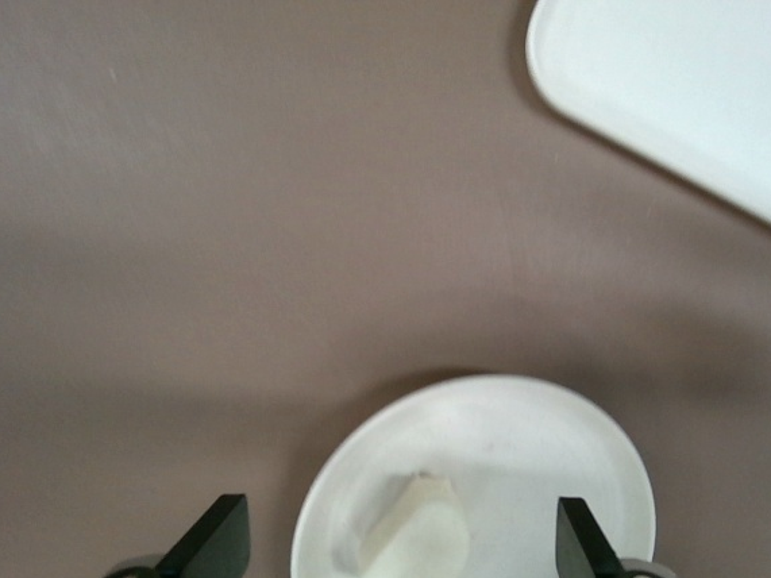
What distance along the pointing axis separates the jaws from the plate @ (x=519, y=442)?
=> About 0.124m.
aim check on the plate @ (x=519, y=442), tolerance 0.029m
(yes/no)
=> No.
